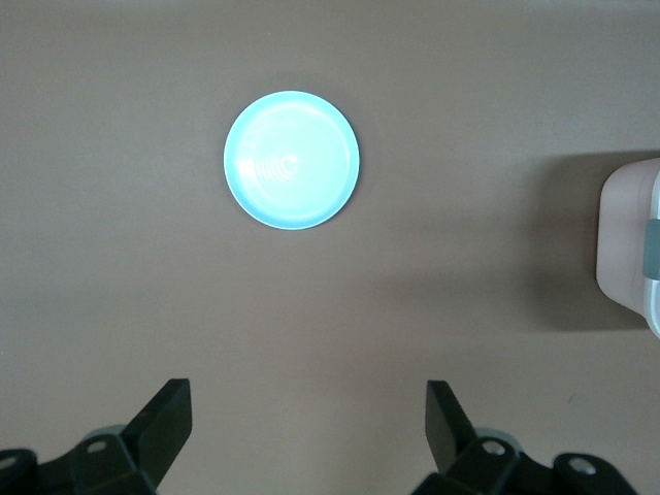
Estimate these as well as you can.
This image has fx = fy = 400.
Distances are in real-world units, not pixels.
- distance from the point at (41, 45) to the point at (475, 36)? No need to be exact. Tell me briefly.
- Roughly 59 cm in a straight line.
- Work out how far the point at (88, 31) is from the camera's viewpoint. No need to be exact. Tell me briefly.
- About 54 cm from the camera.
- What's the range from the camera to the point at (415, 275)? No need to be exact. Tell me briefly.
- Estimated at 58 cm.
